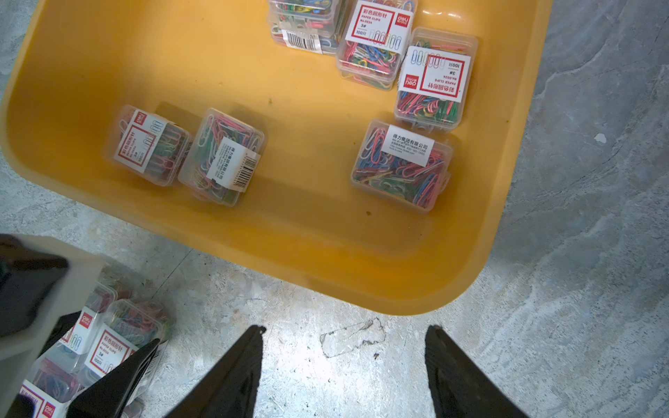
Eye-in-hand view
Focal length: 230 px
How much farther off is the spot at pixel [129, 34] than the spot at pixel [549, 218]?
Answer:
approx. 4.9 cm
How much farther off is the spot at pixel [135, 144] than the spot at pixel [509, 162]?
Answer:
approx. 8.1 cm
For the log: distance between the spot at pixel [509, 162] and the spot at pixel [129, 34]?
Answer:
approx. 35.5 cm
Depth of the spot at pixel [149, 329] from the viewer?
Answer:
approx. 20.4 cm
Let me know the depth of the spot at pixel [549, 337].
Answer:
approx. 18.3 cm
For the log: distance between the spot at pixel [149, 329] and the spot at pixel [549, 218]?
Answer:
approx. 34.8 cm
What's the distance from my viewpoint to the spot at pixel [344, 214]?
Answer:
approx. 20.8 cm
